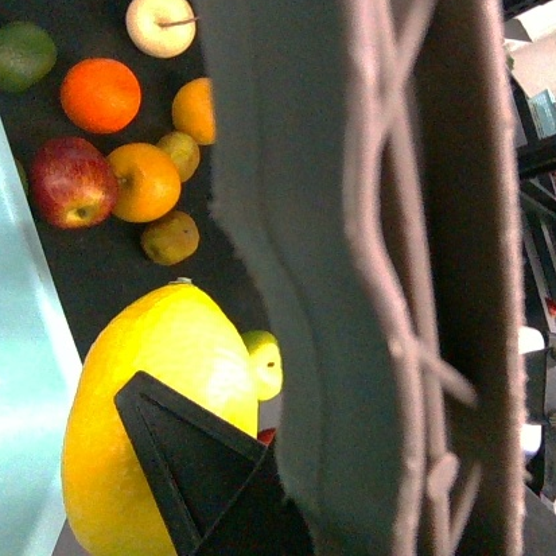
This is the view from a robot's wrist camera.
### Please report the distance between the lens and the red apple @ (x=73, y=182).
Seen from the camera, the red apple @ (x=73, y=182) lies at a depth of 45.8 centimeters.

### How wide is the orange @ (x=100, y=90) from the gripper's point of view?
The width of the orange @ (x=100, y=90) is 7.5 centimeters.

